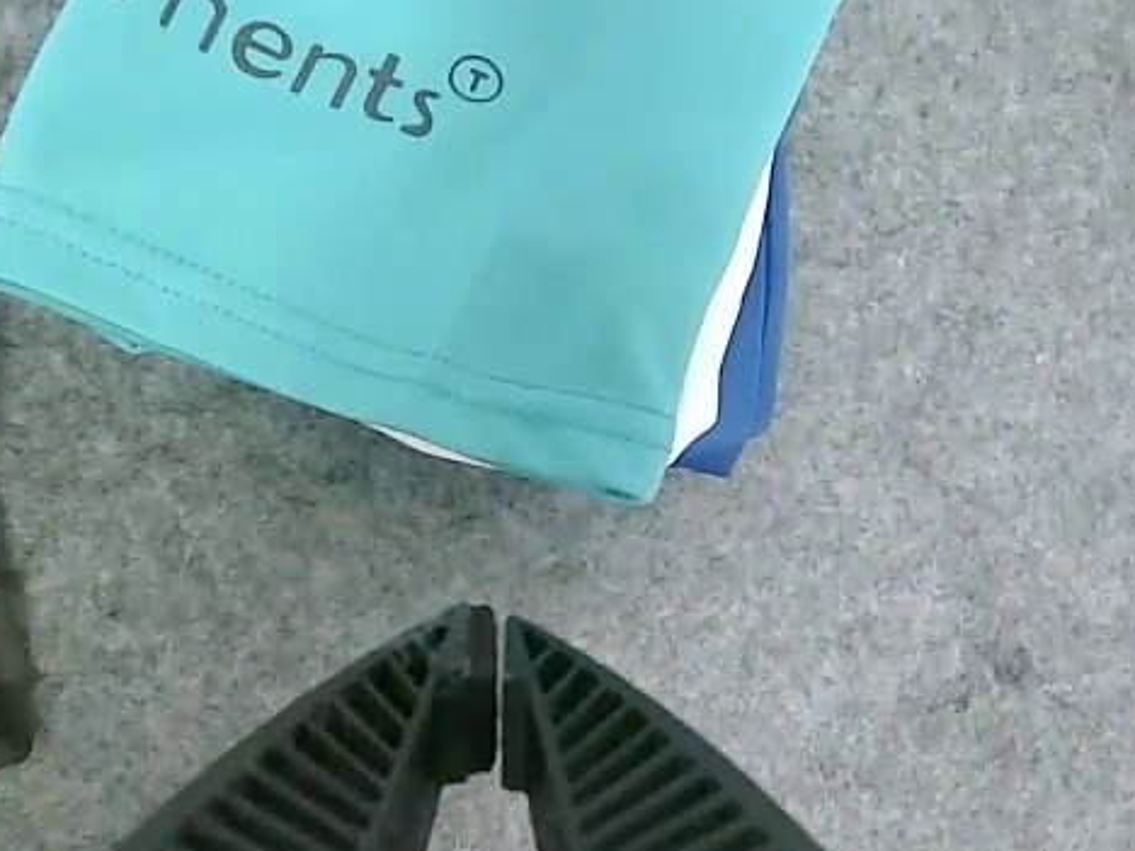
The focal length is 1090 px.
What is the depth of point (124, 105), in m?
0.213
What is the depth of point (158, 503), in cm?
25.4
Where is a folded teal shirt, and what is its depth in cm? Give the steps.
Pixel: (476, 170)
Endpoints: (57, 23), (789, 197)
Size in the image = √((789 - 57)² + (197 - 23)²) = 752 px
Actual size ≈ 16.9 cm
Depth = focal length × actual size / size in the image = 1090 × 16.9 / 752 = 24.5 cm
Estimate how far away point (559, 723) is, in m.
0.118
